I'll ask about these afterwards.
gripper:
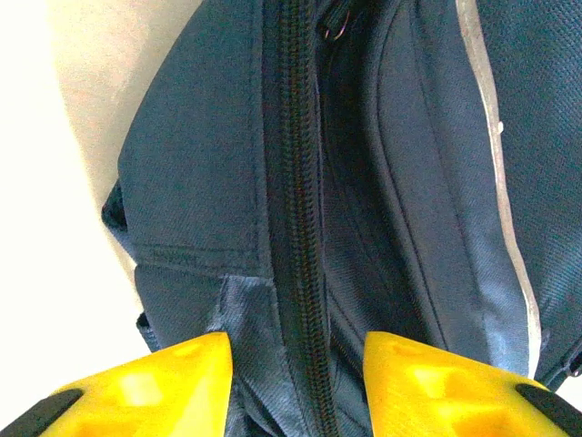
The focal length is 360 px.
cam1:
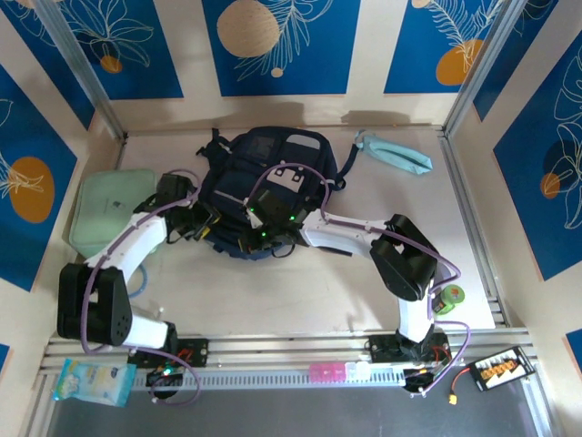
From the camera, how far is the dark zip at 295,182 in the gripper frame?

approximately 7.0 cm

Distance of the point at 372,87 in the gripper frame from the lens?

approximately 11.5 cm

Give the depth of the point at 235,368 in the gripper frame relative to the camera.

approximately 8.8 cm

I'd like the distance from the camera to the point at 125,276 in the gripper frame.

approximately 14.9 cm

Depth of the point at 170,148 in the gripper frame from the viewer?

approximately 9.2 cm

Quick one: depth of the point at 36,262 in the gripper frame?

approximately 13.1 cm

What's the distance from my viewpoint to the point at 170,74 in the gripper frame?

approximately 9.2 cm

